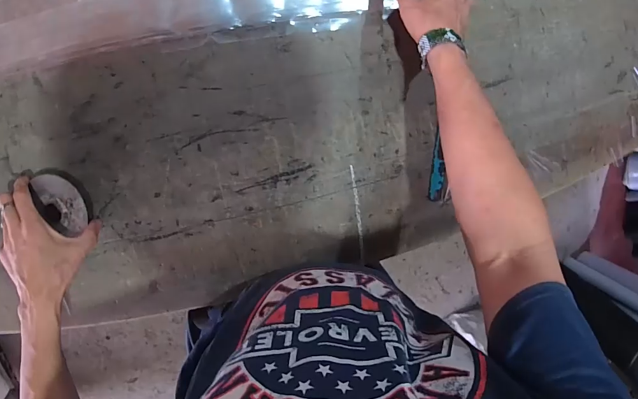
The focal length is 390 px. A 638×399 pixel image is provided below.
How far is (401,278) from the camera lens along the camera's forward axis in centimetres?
154.1

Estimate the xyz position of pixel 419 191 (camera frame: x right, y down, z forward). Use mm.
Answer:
(143, -8, 553)

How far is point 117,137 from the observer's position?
420 millimetres

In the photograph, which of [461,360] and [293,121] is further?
[293,121]

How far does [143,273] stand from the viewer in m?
0.472

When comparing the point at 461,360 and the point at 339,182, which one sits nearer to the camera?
the point at 461,360

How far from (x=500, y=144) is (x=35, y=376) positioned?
0.539 meters

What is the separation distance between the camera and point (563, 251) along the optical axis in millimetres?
1780

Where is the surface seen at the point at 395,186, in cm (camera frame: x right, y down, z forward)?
(10.7, -1.7, 54.1)

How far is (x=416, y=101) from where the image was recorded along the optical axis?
20.38 inches

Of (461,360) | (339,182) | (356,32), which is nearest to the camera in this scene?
(461,360)

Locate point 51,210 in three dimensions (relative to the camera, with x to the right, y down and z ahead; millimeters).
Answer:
(-321, 28, 396)

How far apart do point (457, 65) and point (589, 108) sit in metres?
0.466

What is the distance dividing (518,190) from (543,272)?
8.3 centimetres

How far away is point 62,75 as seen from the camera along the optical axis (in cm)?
38.1

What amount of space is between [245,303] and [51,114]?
32.4 centimetres

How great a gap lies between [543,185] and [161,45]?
65.7 centimetres

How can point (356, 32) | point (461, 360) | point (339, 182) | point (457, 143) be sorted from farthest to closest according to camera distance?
point (339, 182) → point (356, 32) → point (457, 143) → point (461, 360)

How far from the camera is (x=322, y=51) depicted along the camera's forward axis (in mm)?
463

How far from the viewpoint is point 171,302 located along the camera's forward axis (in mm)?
492

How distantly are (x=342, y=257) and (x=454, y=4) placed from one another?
36.0 cm

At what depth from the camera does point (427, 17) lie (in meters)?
0.391

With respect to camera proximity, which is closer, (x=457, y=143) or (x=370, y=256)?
(x=457, y=143)
